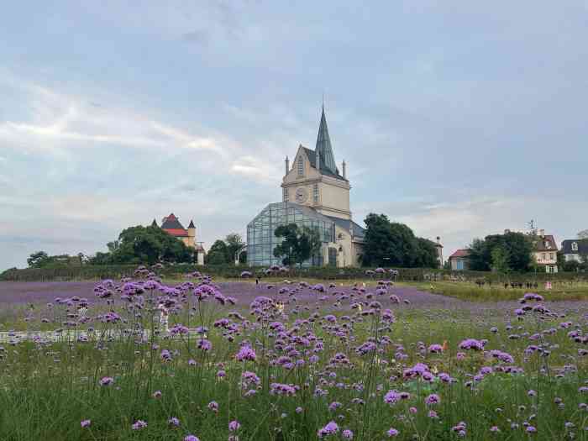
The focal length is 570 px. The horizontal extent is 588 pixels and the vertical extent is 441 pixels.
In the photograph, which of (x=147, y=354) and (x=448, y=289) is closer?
(x=147, y=354)

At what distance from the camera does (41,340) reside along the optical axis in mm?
7312

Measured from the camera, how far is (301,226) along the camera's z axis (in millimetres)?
77750

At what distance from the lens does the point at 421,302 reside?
2436cm

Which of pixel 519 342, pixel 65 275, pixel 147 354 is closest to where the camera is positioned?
pixel 147 354

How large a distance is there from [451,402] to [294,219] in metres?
75.2

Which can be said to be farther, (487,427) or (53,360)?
(53,360)

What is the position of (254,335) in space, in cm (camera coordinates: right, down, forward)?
(-44, 126, 627)

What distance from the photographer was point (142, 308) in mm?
5879

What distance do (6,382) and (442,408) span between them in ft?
13.5

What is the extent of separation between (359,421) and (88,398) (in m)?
2.42

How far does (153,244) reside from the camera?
7456 centimetres

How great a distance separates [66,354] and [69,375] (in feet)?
3.17

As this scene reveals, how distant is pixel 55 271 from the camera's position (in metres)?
48.2

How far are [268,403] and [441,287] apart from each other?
3851cm

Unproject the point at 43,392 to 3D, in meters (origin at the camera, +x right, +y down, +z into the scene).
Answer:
(-2.20, 1.51, 5.02)

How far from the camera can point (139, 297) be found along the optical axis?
549 centimetres

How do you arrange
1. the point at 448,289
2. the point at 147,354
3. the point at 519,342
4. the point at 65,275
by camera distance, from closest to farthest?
the point at 147,354, the point at 519,342, the point at 448,289, the point at 65,275

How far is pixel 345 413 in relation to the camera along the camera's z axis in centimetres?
478

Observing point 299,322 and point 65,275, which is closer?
point 299,322

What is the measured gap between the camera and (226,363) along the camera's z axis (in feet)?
23.6

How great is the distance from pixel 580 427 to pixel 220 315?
983cm

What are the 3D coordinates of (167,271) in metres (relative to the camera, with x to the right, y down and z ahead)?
(-10.75, 4.36, 48.62)
